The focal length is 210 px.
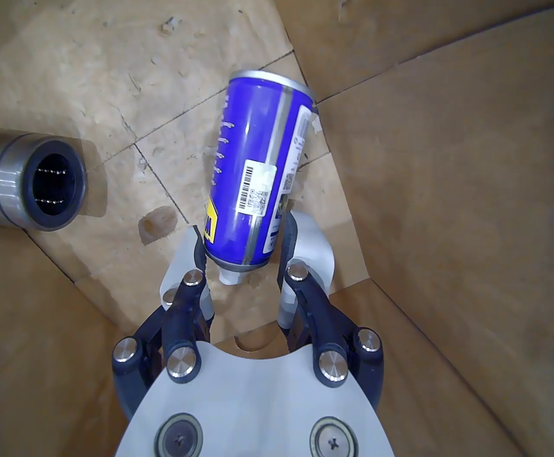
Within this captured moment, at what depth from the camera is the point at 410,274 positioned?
0.355 feet

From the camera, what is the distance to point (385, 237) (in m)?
0.117

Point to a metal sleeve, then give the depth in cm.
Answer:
(42, 184), 11.6 cm

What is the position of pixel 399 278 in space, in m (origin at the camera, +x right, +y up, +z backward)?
(0.087, -0.033, -0.123)

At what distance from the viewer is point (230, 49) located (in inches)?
4.37

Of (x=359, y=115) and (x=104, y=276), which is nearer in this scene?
(x=359, y=115)

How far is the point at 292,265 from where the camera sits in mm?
85

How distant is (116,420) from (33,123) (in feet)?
0.681

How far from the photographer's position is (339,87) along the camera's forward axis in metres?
0.090

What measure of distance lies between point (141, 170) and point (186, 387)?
4.93 inches

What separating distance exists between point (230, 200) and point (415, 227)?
0.280 ft

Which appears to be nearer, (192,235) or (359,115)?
(359,115)

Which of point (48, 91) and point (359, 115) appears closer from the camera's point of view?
point (359, 115)

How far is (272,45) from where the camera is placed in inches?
4.36

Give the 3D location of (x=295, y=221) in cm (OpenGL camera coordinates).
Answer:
(1.8, 0.2, -10.8)

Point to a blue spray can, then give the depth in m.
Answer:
(255, 172), 0.096 m

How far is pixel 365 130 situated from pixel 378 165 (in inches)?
0.65

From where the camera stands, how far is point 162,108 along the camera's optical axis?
12.1 centimetres

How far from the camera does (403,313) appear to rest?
0.142 metres
